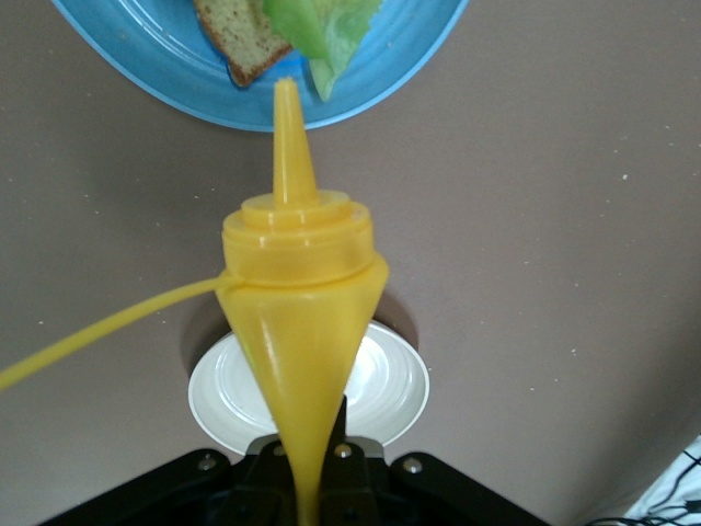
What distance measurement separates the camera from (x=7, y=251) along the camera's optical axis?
0.921 feet

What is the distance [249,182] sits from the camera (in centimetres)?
26.8

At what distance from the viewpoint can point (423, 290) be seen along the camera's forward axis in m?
0.33

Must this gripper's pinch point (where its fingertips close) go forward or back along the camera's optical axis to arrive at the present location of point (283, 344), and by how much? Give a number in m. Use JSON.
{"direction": "back", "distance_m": 0.055}

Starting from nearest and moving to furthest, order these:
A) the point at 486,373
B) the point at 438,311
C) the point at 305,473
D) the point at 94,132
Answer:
1. the point at 305,473
2. the point at 94,132
3. the point at 438,311
4. the point at 486,373

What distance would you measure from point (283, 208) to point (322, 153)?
0.13m

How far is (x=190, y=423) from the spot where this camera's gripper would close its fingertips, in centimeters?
28.9

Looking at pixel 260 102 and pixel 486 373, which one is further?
pixel 486 373

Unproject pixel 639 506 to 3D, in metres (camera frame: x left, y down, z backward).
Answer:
(-0.384, 0.325, -0.564)

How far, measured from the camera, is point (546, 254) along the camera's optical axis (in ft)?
1.05

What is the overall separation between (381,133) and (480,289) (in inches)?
5.90

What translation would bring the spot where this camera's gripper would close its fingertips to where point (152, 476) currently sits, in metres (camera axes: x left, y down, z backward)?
(0.039, -0.007, 0.059)

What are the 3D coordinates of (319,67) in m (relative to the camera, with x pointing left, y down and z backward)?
(0.017, -0.096, -0.205)

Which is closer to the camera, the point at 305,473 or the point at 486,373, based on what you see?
the point at 305,473

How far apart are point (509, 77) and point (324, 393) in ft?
0.71

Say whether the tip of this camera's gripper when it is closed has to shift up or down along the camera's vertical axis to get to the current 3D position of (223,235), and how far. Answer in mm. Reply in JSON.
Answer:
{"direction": "up", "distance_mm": 68}

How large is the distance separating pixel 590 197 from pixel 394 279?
0.15 meters

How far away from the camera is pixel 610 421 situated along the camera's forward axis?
0.45 m

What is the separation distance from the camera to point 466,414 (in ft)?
1.40

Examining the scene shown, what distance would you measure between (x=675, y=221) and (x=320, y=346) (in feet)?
1.06

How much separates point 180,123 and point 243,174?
4.6 centimetres

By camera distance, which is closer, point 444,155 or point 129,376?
point 444,155

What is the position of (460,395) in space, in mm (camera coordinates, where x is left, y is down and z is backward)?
(-103, 125, -406)

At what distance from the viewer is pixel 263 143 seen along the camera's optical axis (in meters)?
0.26

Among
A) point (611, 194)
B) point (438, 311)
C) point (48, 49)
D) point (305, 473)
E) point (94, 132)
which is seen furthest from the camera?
point (438, 311)

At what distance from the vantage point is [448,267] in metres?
0.32

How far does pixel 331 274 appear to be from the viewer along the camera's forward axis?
4.52 inches
